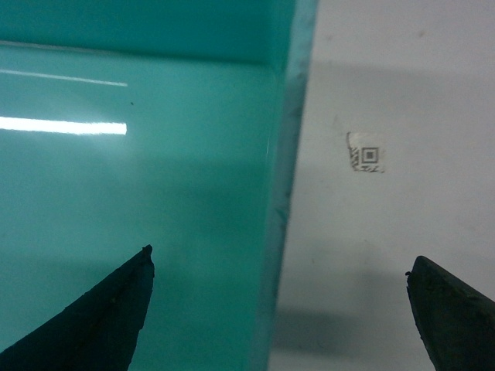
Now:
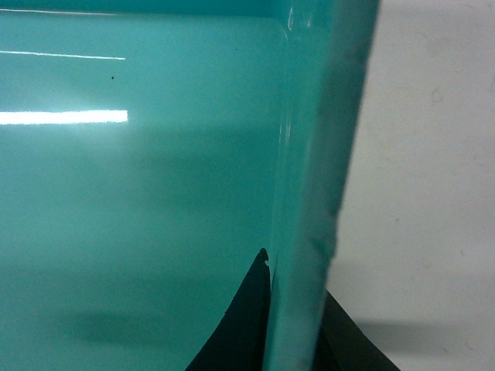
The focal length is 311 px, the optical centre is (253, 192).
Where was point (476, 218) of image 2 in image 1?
[376, 234]
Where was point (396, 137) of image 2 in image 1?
[307, 159]
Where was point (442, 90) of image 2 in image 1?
[344, 123]
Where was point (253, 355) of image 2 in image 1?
on the gripper
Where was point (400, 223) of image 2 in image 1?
[310, 233]
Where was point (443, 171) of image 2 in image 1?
[347, 190]
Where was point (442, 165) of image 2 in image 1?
[345, 186]
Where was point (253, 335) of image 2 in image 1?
on the gripper
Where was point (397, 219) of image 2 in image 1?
[308, 230]
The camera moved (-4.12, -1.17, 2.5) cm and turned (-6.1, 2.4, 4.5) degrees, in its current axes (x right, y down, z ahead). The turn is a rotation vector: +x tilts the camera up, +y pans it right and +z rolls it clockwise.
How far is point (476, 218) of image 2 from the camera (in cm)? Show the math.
Same point in image 1: (376, 234)
Lens distortion: small
Corrected for the turn = (376, 234) rotated by (6.1, -2.4, -4.5) degrees = (362, 191)
Shift in x = 362 - 476 = -114 px
Pixels from centre = 362 - 253 = 109 px
Depth = (focal length · move right - pixels from centre · move ahead) / shift = (311 · (-4.12) - 109 · 2.5) / (-114) = (-1281.32 - 272.5) / (-114) = -1553.82 / (-114) = 13.6 cm
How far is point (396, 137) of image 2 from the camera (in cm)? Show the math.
Same point in image 1: (307, 159)
Lens distortion: small
Corrected for the turn = (307, 159) rotated by (6.1, -2.4, -4.5) degrees = (290, 122)
Shift in x = 290 - 396 = -106 px
Pixels from centre = 290 - 253 = 37 px
Depth = (focal length · move right - pixels from centre · move ahead) / shift = (311 · (-4.12) - 37 · 2.5) / (-106) = (-1281.32 - 92.5) / (-106) = -1373.82 / (-106) = 13.0 cm
